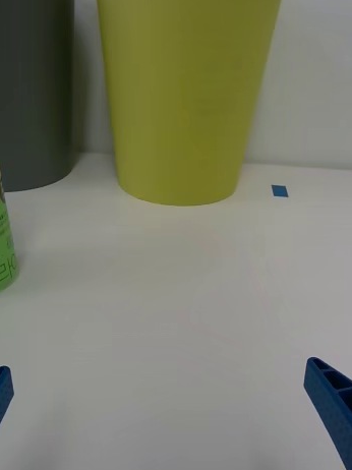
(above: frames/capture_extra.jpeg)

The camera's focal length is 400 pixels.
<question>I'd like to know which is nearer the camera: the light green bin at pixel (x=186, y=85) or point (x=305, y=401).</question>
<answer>point (x=305, y=401)</answer>
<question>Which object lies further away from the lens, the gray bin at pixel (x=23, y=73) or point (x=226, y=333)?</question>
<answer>gray bin at pixel (x=23, y=73)</answer>
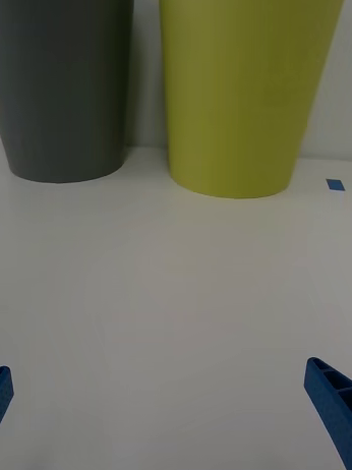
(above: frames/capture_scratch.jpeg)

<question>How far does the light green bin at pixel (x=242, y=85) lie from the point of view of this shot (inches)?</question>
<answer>16.1</answer>
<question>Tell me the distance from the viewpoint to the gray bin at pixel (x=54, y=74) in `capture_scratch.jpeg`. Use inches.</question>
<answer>16.9</answer>
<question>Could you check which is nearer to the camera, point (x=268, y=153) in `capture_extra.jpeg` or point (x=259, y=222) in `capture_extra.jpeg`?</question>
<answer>point (x=259, y=222) in `capture_extra.jpeg`</answer>
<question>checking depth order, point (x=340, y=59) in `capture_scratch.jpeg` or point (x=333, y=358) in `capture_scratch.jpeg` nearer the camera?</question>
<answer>point (x=333, y=358) in `capture_scratch.jpeg`</answer>
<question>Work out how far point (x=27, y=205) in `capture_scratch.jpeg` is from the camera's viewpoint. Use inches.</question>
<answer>17.4</answer>
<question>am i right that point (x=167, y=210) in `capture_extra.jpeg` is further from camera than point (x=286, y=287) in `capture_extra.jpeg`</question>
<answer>Yes.</answer>
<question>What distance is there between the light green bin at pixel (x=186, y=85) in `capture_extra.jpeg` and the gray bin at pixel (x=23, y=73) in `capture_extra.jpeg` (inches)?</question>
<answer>6.9</answer>
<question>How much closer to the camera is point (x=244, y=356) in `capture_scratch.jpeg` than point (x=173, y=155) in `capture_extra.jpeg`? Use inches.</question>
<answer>7.3</answer>
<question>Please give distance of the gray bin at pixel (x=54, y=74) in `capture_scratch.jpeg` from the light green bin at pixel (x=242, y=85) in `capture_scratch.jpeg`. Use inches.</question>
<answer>7.8</answer>
